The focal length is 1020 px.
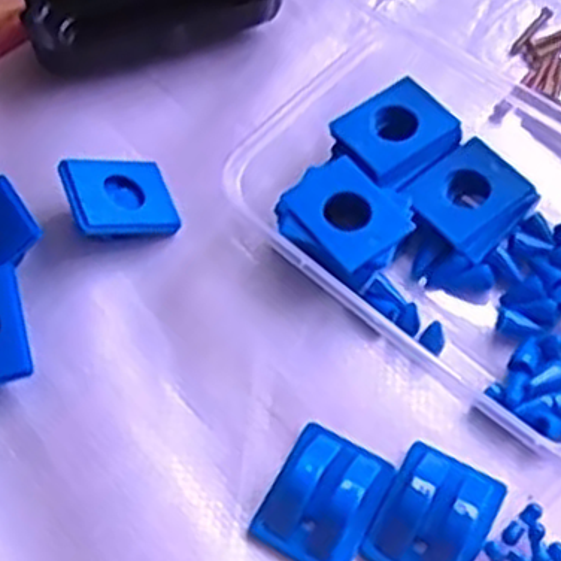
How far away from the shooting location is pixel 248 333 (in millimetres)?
380

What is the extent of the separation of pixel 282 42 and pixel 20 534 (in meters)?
0.239

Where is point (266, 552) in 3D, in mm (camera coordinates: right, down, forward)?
(-5, 89, 339)

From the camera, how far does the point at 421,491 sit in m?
0.341

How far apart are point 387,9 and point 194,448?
22.2cm

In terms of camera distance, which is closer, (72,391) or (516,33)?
(72,391)

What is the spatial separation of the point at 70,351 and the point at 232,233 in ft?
0.262

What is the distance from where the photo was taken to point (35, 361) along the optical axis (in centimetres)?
36.7

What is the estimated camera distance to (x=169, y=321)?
0.383m

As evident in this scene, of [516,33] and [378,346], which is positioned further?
[516,33]

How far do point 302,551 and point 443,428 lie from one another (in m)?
0.067

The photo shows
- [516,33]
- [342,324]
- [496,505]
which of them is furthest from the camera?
[516,33]

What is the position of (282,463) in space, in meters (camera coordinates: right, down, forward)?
(0.000, 0.062, 0.353)

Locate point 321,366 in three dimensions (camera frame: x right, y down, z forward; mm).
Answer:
(15, 31, 374)

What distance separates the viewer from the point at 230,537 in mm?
340

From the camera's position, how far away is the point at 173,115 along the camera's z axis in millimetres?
435

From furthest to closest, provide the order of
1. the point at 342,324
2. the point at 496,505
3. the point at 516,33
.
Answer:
the point at 516,33 > the point at 342,324 > the point at 496,505

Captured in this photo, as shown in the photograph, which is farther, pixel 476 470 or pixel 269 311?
pixel 269 311

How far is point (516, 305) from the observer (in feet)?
1.249

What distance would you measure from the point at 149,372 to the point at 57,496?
0.055m

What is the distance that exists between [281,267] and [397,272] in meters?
0.045

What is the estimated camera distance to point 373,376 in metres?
0.372

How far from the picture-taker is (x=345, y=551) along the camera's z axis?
0.337 m
